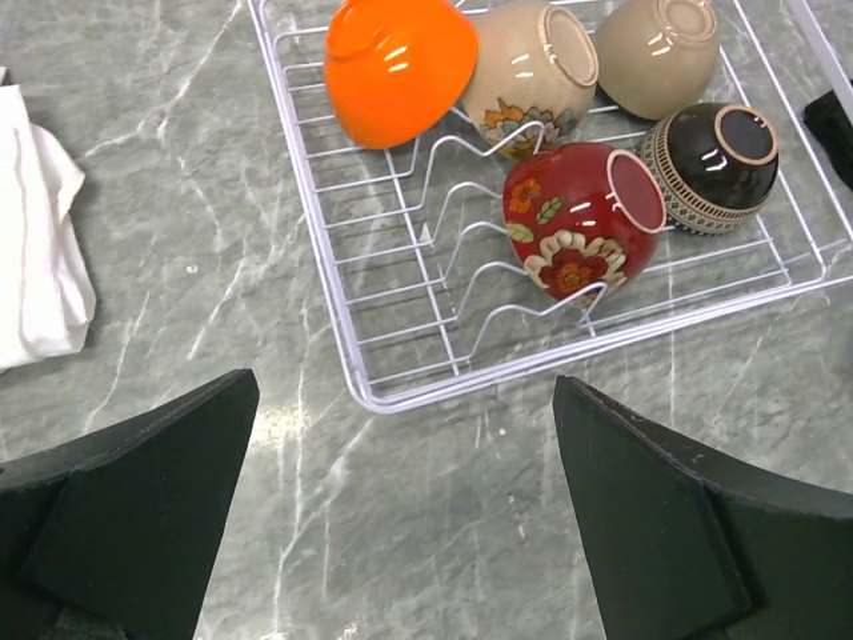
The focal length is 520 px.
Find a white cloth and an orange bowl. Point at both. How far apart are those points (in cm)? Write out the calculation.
White cloth: at (45, 286), depth ≈ 32.8 cm
Orange bowl: at (401, 56), depth ≈ 32.6 cm
Difference across the image ≈ 26.8 cm
Depth difference = 32.8 − 32.6 = 0.2 cm
Straight-line distance = √(difference across the image² + depth difference²) = √(26.8² + 0.2²) = 26.8 cm
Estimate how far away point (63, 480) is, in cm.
7.2
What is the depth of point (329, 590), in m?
0.341
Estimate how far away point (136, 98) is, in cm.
40.8
